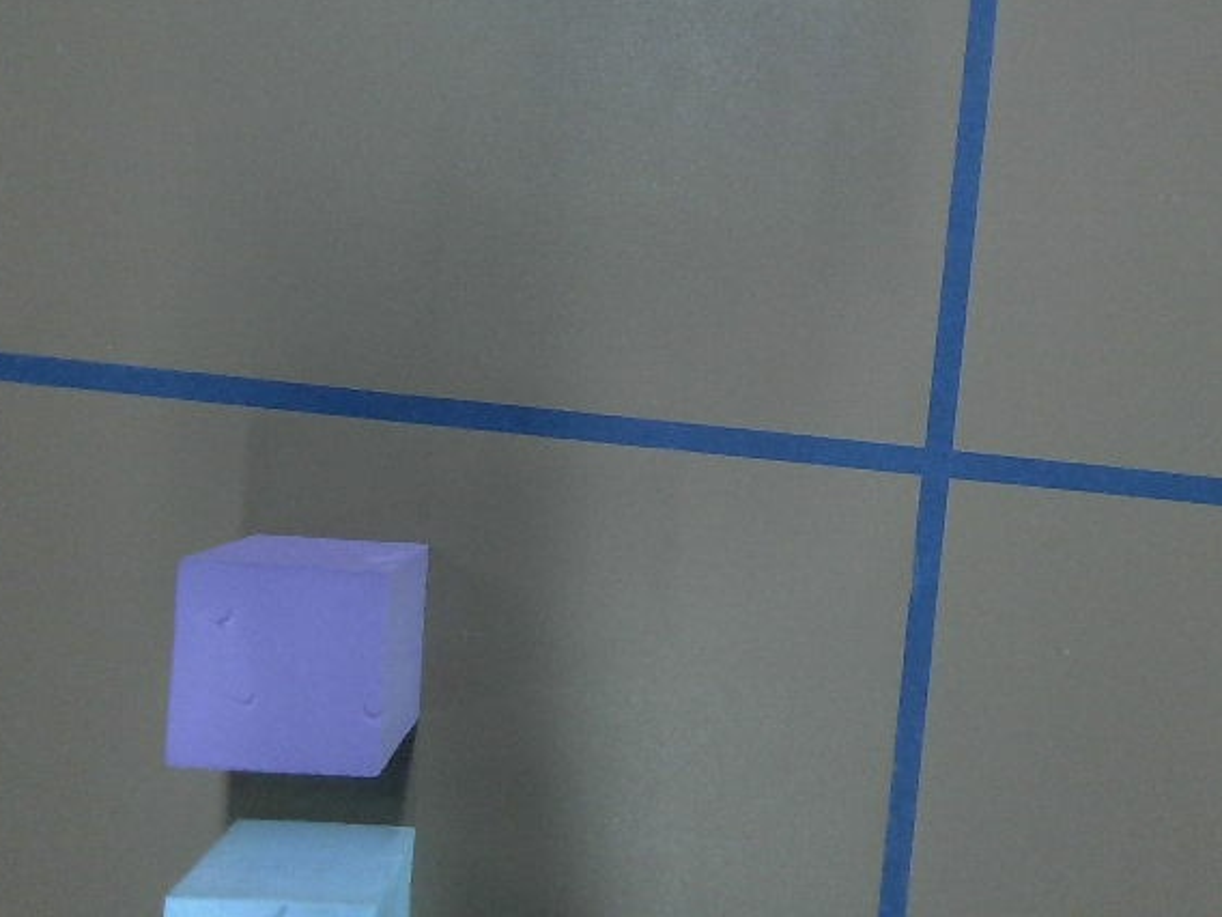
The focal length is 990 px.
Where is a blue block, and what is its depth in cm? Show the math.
Pixel: (272, 868)
Edges: (194, 868), (409, 868)
Size in the image = 409 - 194 = 215 px
Actual size ≈ 6.5 cm
Depth = focal length * actual size / size in the image = 990 * 6.5 / 215 = 29.9 cm
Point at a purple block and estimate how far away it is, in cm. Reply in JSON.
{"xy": [300, 627], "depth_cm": 28.6}
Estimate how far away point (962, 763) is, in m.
0.352
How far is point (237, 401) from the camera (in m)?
0.343
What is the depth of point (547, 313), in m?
0.348
